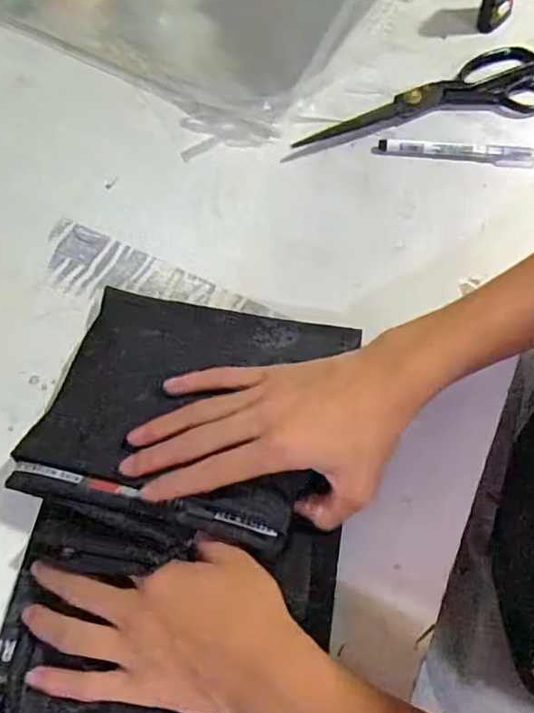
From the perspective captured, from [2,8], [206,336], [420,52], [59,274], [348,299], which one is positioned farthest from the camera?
[2,8]

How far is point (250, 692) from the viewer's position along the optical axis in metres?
0.298

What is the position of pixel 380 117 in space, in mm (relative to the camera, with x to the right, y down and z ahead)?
(101, -210, 492)

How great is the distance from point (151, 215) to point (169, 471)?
246mm

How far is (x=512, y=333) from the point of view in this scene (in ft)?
1.111

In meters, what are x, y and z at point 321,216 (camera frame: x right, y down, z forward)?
(0.048, -0.119, 0.483)

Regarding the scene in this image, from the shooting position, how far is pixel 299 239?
1.560ft

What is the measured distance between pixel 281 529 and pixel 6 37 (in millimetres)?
547

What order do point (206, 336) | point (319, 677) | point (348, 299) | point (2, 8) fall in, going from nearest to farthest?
point (319, 677) < point (206, 336) < point (348, 299) < point (2, 8)

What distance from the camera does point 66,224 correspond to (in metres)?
0.505

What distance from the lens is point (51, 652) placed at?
348mm

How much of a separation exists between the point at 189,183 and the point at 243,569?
0.332 metres

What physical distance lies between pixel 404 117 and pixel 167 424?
0.338m

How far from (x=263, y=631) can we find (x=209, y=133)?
41.5 cm

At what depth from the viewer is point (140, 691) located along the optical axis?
0.326 meters

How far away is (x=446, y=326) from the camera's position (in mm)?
346

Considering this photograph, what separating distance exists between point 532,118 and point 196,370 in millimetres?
373

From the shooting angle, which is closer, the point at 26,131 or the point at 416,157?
the point at 416,157

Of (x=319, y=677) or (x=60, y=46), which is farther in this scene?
(x=60, y=46)

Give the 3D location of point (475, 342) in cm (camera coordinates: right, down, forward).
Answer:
(13.0, -0.9, 33.7)

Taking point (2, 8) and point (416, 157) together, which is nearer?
point (416, 157)

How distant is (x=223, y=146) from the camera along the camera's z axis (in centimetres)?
52.1

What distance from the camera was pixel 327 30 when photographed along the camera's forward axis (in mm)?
627
